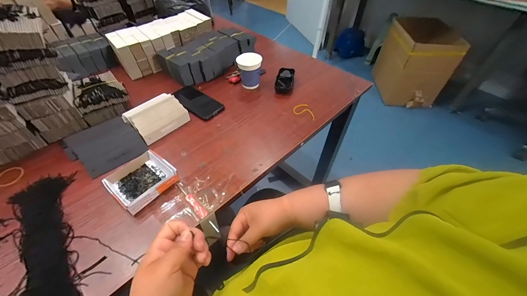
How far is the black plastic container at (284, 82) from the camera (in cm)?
72.9
